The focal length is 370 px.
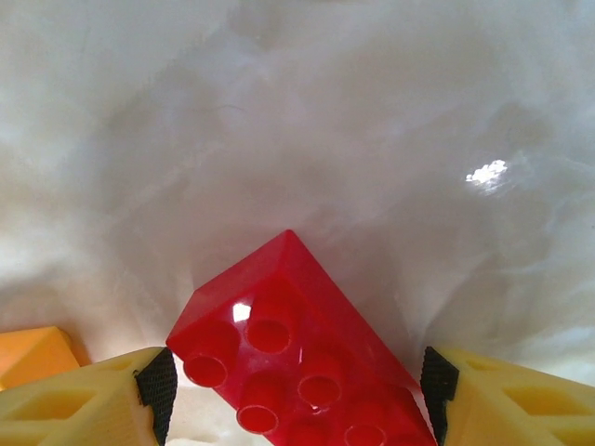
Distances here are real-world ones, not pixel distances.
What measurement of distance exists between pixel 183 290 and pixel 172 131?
40mm

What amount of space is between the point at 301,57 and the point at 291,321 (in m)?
0.05

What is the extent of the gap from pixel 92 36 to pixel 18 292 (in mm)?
71

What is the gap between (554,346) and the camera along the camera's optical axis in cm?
9.0

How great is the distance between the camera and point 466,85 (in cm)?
6.8

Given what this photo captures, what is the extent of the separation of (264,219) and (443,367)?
0.171 ft

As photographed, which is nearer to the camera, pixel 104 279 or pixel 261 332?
pixel 261 332

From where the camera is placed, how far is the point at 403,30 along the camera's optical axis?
0.07 meters

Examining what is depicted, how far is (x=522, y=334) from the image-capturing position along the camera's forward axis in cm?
9.0

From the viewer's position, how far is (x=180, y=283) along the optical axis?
9.2cm

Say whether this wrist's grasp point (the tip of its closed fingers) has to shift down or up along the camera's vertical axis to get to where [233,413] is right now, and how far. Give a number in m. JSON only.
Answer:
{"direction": "down", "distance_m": 0.021}

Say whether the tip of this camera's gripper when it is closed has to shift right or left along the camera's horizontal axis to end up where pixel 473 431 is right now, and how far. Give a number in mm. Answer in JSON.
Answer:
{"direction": "right", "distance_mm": 33}

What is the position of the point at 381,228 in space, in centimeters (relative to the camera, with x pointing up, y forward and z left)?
(0.0, 8.1, -1.9)

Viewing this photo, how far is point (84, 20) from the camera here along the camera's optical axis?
6.9 cm

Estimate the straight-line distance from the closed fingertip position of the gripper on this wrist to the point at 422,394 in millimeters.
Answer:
34

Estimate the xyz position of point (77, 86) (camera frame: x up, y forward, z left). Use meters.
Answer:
(0.029, 0.074, 0.045)

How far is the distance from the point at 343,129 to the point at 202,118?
0.095ft

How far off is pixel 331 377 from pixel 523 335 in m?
0.05

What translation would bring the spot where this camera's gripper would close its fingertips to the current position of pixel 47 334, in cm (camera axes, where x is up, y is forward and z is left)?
(0.7, 0.2, 6.6)

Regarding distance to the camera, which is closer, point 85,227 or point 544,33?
point 544,33

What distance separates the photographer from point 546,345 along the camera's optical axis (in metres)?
0.09

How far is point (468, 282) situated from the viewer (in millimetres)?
85

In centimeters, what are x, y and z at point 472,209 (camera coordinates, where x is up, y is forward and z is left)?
(0.4, 7.8, -3.7)

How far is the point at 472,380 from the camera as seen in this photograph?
0.07 metres
